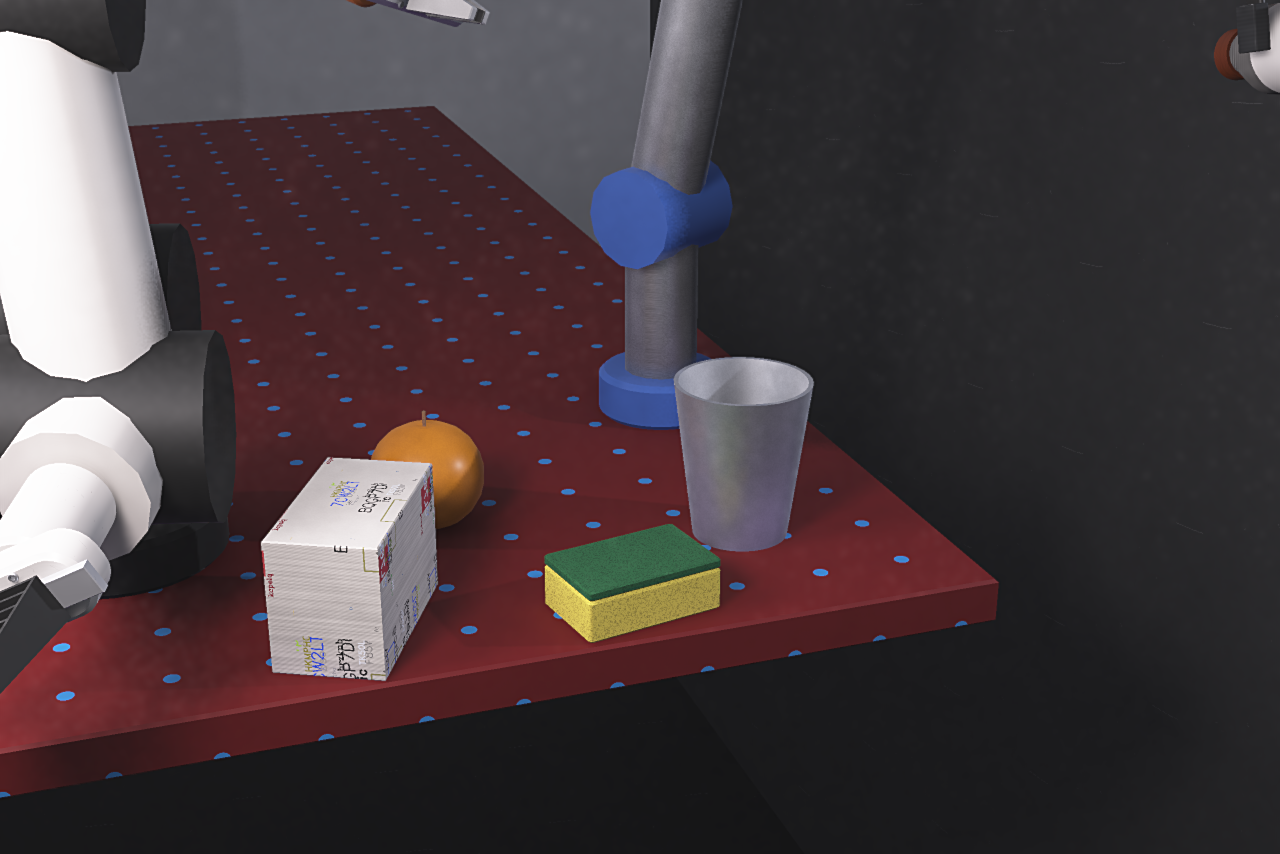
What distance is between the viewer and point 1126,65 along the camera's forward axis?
1.427m

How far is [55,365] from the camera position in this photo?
90.9 centimetres

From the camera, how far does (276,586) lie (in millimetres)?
945

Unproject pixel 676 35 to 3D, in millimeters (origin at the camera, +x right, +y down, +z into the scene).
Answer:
(25, -272, 1195)

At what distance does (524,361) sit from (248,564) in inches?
16.11

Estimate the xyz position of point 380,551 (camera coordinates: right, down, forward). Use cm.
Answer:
(-14.1, 6.8, 93.3)

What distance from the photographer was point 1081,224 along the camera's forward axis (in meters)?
1.518

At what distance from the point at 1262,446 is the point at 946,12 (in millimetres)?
591

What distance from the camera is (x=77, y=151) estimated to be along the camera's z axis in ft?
2.930

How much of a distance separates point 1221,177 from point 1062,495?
379mm

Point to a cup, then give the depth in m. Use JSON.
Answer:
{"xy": [741, 447], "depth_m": 1.073}

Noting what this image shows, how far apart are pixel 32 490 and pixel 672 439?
0.537 meters

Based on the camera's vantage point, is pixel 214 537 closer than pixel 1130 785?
Yes

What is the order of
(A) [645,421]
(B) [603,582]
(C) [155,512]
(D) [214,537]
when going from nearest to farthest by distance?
(C) [155,512]
(B) [603,582]
(D) [214,537]
(A) [645,421]

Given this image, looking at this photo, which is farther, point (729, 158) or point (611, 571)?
point (729, 158)

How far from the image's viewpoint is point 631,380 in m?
1.304

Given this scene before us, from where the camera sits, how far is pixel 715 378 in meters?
1.139

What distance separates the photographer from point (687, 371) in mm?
1121
